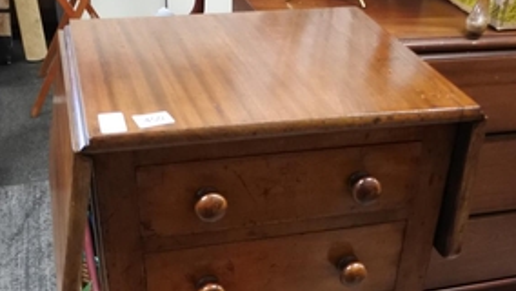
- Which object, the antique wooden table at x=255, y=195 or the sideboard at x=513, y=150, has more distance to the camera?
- The sideboard.
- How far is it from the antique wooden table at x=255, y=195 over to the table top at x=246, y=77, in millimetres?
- Approximately 163 mm.
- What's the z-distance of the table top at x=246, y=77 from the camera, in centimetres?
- Approximately 142.7 cm.
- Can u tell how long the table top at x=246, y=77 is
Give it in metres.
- Approximately 0.505 m.
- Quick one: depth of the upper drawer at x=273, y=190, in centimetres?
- Approximately 138.7 cm.
